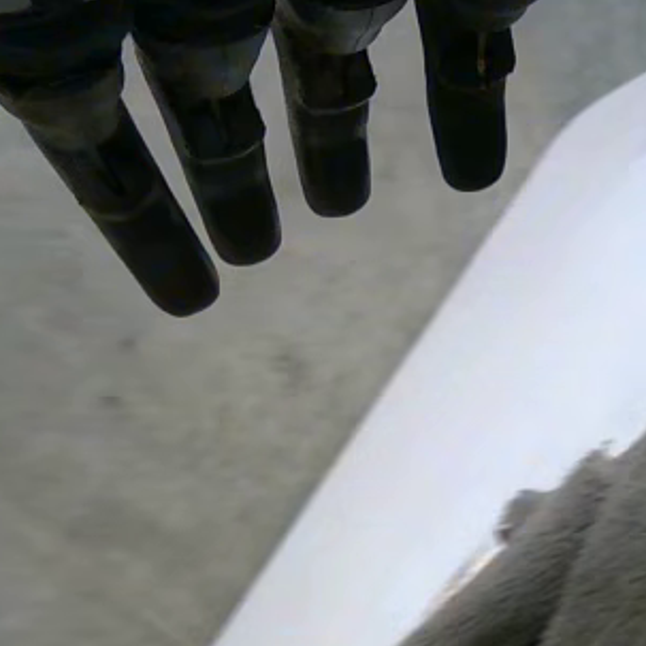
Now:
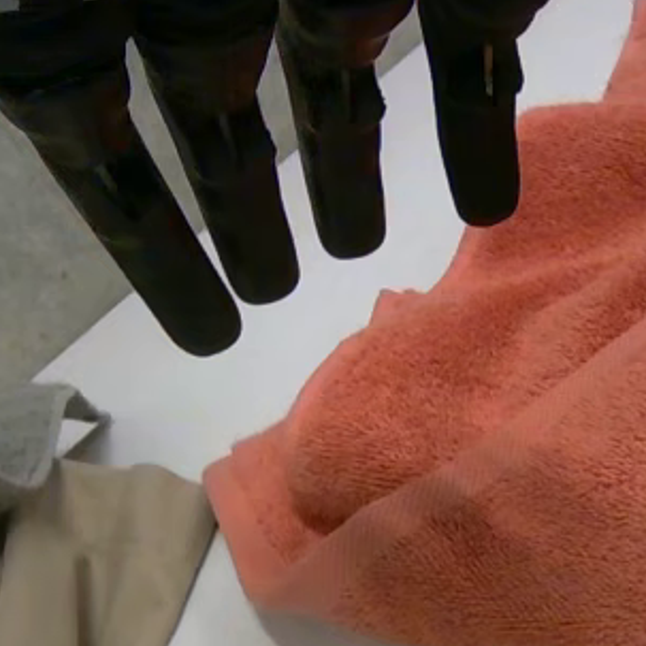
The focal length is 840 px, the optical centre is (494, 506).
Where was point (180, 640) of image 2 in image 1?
out of view
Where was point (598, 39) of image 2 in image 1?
[636, 297]
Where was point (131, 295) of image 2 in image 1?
out of view
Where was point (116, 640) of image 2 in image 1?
out of view
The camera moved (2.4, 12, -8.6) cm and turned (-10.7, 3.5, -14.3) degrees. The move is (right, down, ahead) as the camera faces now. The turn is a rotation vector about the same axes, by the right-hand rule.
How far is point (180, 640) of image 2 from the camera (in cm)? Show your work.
Same point in image 1: out of view, so can't triangulate
Depth ≈ 29.1 cm
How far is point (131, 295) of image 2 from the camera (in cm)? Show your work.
Same point in image 1: out of view, so can't triangulate
Depth ≈ 63.1 cm
